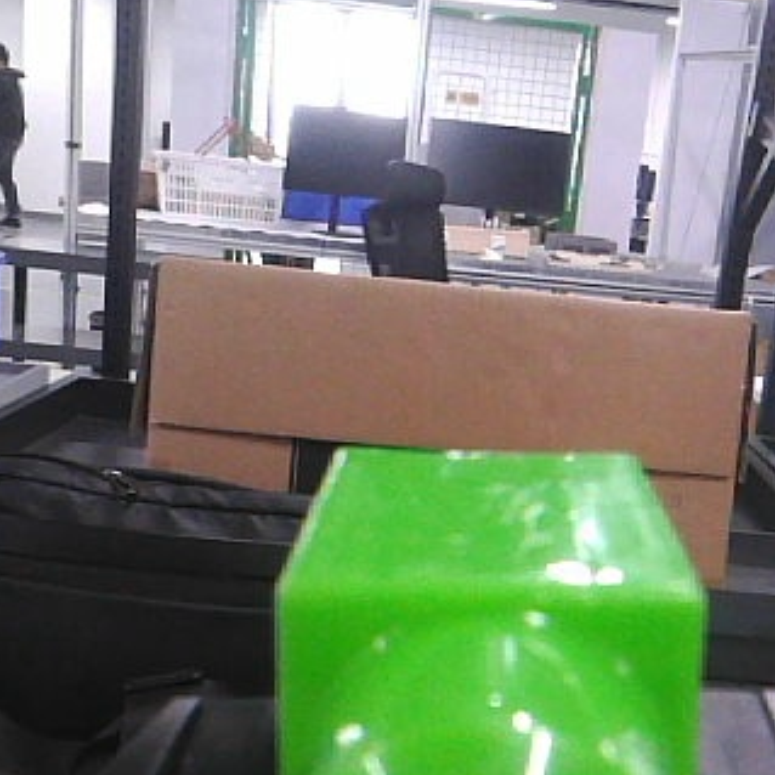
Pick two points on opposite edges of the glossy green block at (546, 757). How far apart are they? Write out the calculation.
True size ~ 3.0 cm
Opposite edges: (278, 757), (698, 757)
Size in the image = 698 - 278 = 420 px
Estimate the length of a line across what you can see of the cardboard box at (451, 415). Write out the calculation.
True size ~ 48.9 cm
Opposite edges: (142, 378), (743, 450)
Size in the image = sqrt((743 - 142)**2 + (450 - 378)**2) = 605 px
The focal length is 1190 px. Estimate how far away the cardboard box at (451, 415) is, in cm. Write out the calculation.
Distance from the camera = focal length * true size / size in the image = 1190 * 48.9 / 605 = 96.2 cm
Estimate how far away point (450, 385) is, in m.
0.956
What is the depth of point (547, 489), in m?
0.101
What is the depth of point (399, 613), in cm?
8.5
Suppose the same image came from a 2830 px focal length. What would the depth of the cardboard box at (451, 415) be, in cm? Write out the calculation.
Distance from the camera = focal length * true size / size in the image = 2830 * 48.9 / 605 = 228.7 cm
